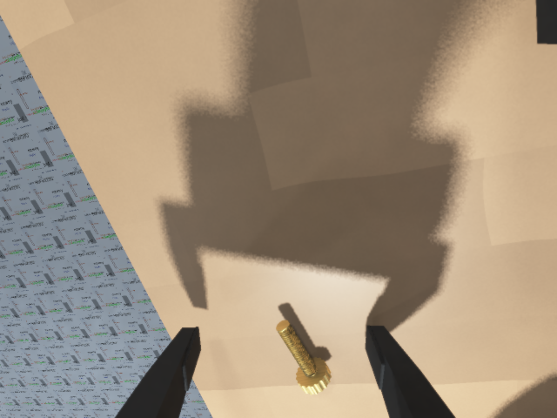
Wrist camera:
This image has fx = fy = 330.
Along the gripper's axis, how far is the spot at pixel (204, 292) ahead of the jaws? 12 millimetres.
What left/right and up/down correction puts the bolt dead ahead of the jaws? Approximately 11 millimetres right and 16 millimetres down.
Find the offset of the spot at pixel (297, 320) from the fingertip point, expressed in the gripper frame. It's 6 millimetres right, 3 millimetres up and 7 millimetres forward.
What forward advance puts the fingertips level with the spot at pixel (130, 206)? 11 millimetres from the fingertips.
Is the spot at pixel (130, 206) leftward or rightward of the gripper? Left, that's it.
